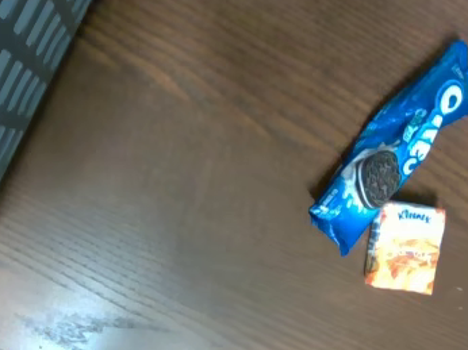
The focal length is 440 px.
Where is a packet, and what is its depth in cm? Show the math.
Location: (444, 96)
Opposite edges: (372, 119), (420, 164)
Apparent size = sqrt((420 - 372)^2 + (164 - 119)^2) = 66 px
True size ≈ 5.4 cm
Depth = focal length * true size / apparent size = 440 * 5.4 / 66 = 36.0 cm
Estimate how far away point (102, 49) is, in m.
0.34
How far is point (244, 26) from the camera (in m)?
0.36
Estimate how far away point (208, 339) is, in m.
0.38
